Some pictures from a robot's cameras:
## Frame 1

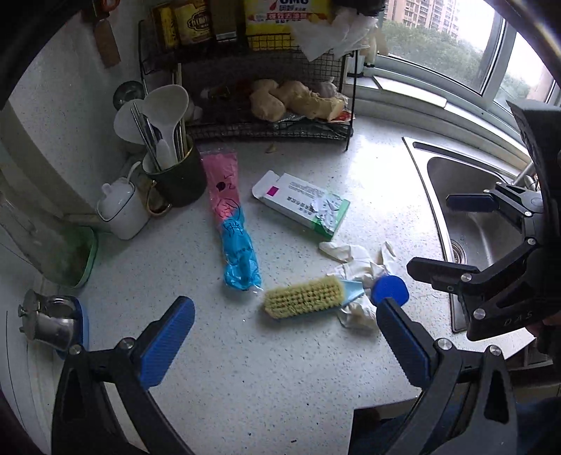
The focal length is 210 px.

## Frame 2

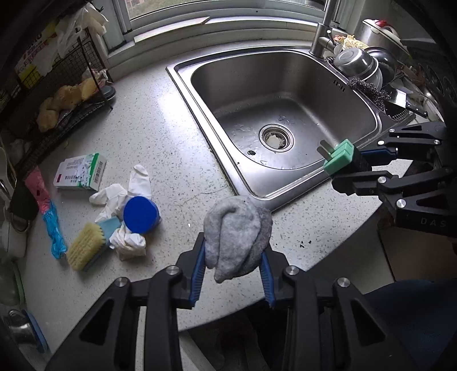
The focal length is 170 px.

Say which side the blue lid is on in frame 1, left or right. right
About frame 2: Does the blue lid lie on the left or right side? left
